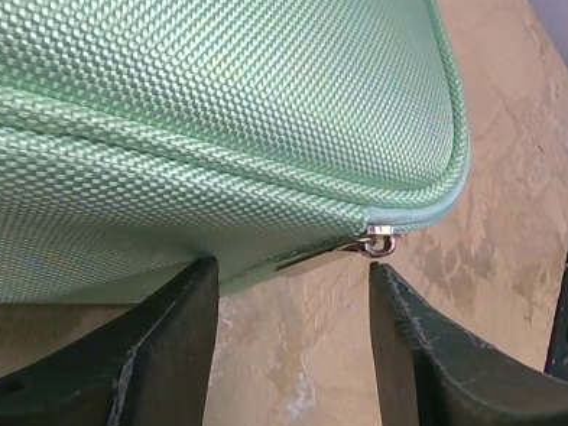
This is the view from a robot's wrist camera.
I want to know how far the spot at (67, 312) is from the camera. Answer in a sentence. The spot at (67, 312) sits 17.0 centimetres from the camera.
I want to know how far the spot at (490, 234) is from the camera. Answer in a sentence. The spot at (490, 234) sits 35.7 centimetres from the camera.
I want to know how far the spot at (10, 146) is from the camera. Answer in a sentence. The spot at (10, 146) sits 8.3 centimetres from the camera.
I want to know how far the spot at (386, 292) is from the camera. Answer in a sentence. The spot at (386, 292) sits 12.1 centimetres from the camera.
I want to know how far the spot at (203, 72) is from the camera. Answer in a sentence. The spot at (203, 72) sits 9.8 centimetres from the camera.
